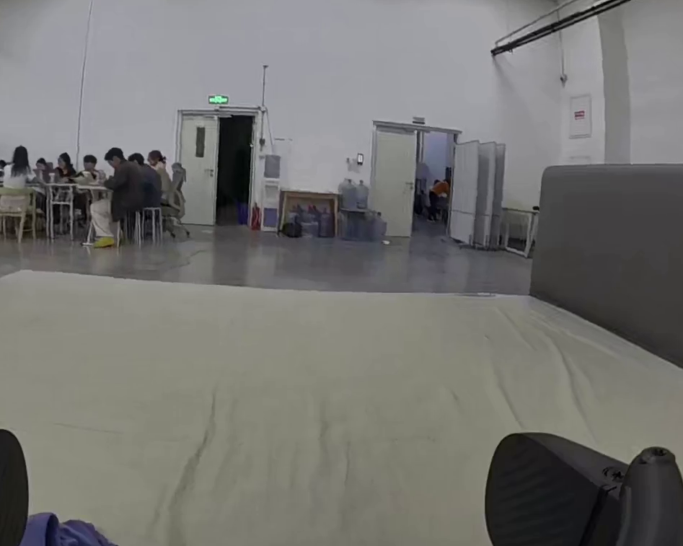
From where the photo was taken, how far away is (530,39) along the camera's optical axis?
19.723 ft

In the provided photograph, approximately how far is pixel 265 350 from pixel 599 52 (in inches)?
344.47

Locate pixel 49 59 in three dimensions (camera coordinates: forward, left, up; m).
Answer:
(5.624, 5.389, 4.046)

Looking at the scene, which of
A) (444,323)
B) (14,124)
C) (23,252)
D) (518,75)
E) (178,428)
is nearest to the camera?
(178,428)

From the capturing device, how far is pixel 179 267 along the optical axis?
151.79 inches

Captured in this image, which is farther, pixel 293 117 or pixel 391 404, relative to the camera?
pixel 293 117

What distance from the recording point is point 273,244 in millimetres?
5861

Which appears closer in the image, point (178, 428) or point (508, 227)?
point (178, 428)

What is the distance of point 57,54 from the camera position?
564.2cm

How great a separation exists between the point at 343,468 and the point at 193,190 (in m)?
7.127

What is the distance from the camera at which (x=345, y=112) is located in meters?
7.020

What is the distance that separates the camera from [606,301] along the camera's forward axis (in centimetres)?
114.1

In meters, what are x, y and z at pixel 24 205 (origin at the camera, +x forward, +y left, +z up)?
(3.971, 3.898, 0.794)

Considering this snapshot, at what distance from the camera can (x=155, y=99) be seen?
630.3 cm

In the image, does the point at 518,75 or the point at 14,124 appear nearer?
the point at 14,124

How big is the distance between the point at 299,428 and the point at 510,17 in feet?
30.525

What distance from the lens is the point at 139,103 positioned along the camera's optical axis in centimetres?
625.4

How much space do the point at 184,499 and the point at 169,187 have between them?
548.8 cm

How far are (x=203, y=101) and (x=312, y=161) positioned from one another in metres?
2.250

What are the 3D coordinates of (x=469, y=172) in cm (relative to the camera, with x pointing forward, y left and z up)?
(695.4, -230.1, 172.7)

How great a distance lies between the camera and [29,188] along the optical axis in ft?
13.277

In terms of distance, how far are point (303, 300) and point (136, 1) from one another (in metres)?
7.673

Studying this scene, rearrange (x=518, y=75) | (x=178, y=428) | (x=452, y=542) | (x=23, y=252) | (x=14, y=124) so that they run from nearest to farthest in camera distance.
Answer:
1. (x=452, y=542)
2. (x=178, y=428)
3. (x=23, y=252)
4. (x=14, y=124)
5. (x=518, y=75)
